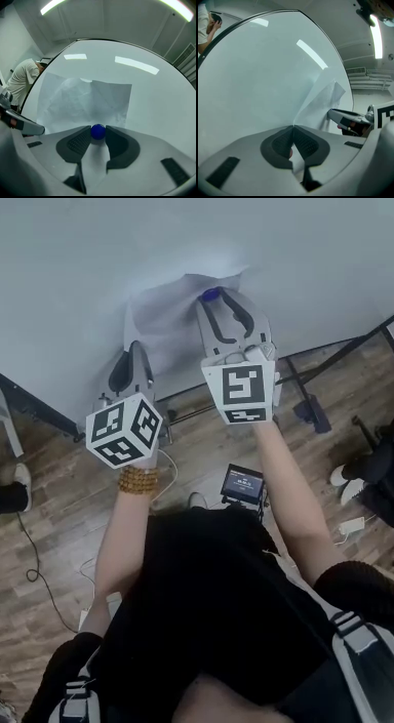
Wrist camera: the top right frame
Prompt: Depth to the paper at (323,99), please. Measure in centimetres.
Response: 15.5 centimetres or so.

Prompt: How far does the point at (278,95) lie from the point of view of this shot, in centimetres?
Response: Somewhere near 8.9 centimetres.

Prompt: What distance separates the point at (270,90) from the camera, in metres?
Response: The point at (270,90) sits about 0.082 metres away.

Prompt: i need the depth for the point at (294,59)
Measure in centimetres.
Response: The camera is 10.3 centimetres from the point at (294,59).

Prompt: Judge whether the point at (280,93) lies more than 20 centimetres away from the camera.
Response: No.

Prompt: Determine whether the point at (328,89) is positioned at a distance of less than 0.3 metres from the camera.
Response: Yes.

